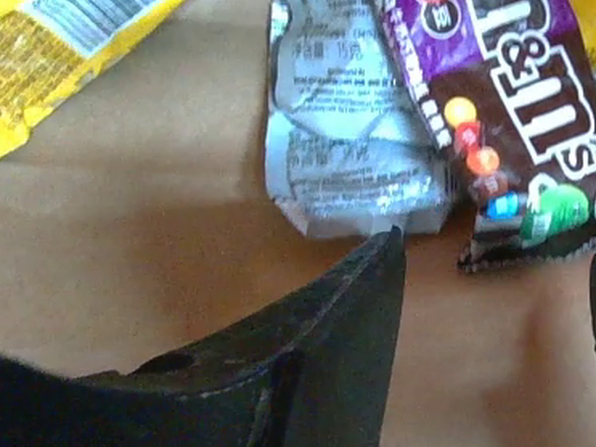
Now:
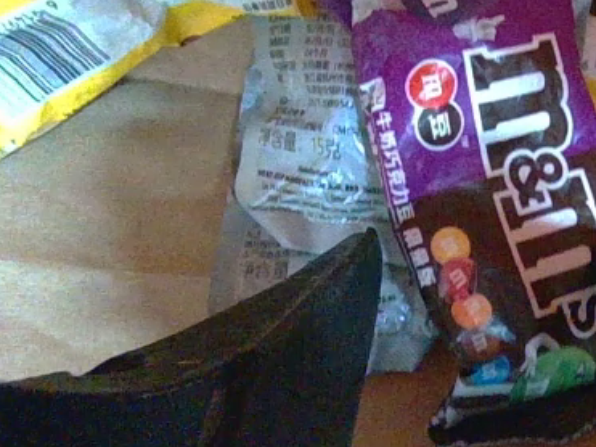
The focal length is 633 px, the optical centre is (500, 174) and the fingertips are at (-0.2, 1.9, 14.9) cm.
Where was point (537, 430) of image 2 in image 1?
[545, 251]
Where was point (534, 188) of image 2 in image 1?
[523, 64]
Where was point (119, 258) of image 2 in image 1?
[186, 163]
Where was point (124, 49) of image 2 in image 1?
out of view
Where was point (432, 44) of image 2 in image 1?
out of view
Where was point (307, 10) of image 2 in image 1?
out of view
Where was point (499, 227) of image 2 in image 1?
[498, 96]
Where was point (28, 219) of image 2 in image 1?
[107, 138]
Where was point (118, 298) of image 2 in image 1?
[189, 195]
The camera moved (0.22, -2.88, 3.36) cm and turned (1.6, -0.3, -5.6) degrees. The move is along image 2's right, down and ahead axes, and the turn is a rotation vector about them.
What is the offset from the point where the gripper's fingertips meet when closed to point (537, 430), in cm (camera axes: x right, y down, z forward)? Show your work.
Match in image 1: (545, 251)
Lens distortion: small
Without the rotation = (545, 251) rotated by (-1.6, 0.3, 5.6) degrees = (540, 273)
Parallax in y = 273 - 430 = -157 px
Pixels from centre = 273 - 174 = 99 px
Depth = (focal length × move down - pixels from centre × move ahead) / parallax = (633 × (-2.88) - 99 × 3.36) / (-157) = (-1823.04 - 332.64) / (-157) = -2155.68 / (-157) = 13.7 cm
Right of the camera = (x - centre x) × depth / focal length = (537 - 500) × 13.7 / 633 = 0.8 cm
Down from the camera = (y - centre y) × depth / focal length = (430 - 174) × 13.7 / 633 = 5.5 cm
Offset = (right, down, depth) - fingertips = (0.8, 5.5, 13.7) - (-0.2, 1.9, 14.9) = (1.0, 3.6, -1.2) cm
Would closing now pinch that exact spot? maybe
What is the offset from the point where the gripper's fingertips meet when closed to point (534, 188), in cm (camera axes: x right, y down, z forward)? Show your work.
Match in image 1: (523, 64)
Lens distortion: small
Without the rotation = (523, 64) rotated by (-1.6, 0.3, 5.6) degrees = (536, 85)
Parallax in y = 85 - 188 = -103 px
Pixels from centre = 85 - 174 = -89 px
Depth = (focal length × move down - pixels from centre × move ahead) / parallax = (633 × (-2.88) - (-89) × 3.36) / (-103) = (-1823.04 - (-299.04)) / (-103) = -1524 / (-103) = 14.8 cm
Right of the camera = (x - centre x) × depth / focal length = (534 - 500) × 14.8 / 633 = 0.8 cm
Down from the camera = (y - centre y) × depth / focal length = (188 - 174) × 14.8 / 633 = 0.3 cm
Offset = (right, down, depth) - fingertips = (0.8, 0.3, 14.8) - (-0.2, 1.9, 14.9) = (1.0, -1.6, -0.1) cm
Would closing now pinch that exact spot? maybe
